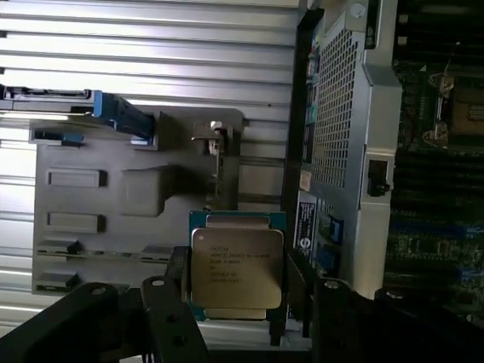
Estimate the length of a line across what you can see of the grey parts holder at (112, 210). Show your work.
Actual size ≈ 20.8 cm
Edges: (35, 200), (237, 200)
Size in the image = 237 - 35 = 202 px
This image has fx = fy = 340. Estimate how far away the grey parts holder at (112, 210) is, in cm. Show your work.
Distance = focal length * actual size / size in the image = 340 * 20.8 / 202 = 35.0 cm
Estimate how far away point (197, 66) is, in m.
0.345
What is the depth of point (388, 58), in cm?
19.2
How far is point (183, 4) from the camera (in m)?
0.344
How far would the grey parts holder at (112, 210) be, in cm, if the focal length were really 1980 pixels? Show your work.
Distance = focal length * actual size / size in the image = 1980 * 20.8 / 202 = 203.9 cm
